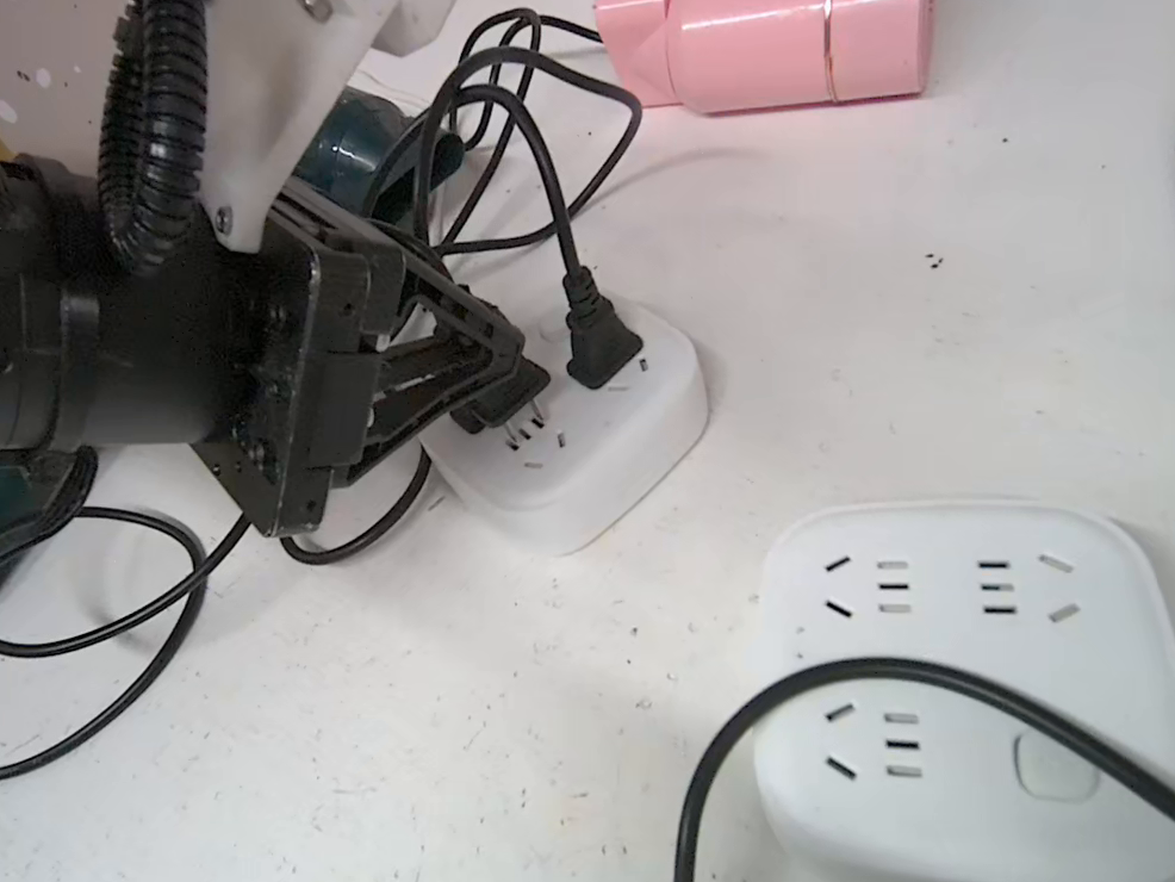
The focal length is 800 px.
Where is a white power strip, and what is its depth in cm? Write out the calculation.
Pixel: (548, 476)
Edges: (481, 515), (672, 328)
Size in the image = sqrt((672 - 481)^2 + (515 - 328)^2) = 267 px
True size ≈ 9.8 cm
Depth = focal length * true size / size in the image = 800 * 9.8 / 267 = 29.4 cm
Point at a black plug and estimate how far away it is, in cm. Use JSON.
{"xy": [604, 342], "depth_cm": 29.6}
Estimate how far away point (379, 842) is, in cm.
25.7
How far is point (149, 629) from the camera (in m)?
0.345
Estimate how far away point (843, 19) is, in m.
0.358
